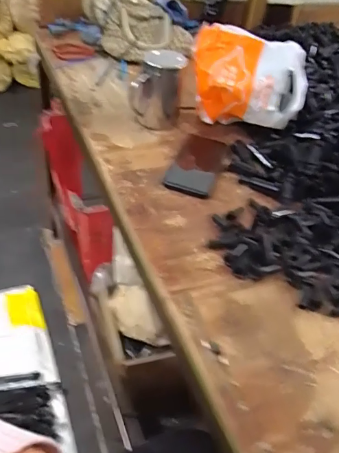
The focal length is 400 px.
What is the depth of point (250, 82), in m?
0.66
